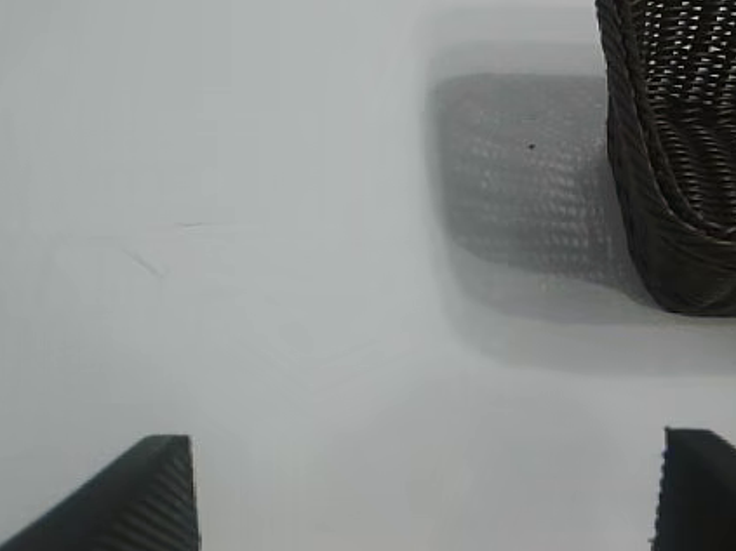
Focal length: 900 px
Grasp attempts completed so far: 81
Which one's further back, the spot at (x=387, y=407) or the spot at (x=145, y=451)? the spot at (x=387, y=407)
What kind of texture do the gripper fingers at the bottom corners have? Ridged, with parallel grooves
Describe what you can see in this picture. A dark woven basket sits partly in view at the upper right of a plain white surface, with two dark gripper fingers at the bottom corners.
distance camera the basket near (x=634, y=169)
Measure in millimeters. 376 mm
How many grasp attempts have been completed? 81 grasp attempts have been completed.
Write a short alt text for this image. A robot gripper's view of a white surface with the edge of a dark woven basket.
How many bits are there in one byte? Eight bits
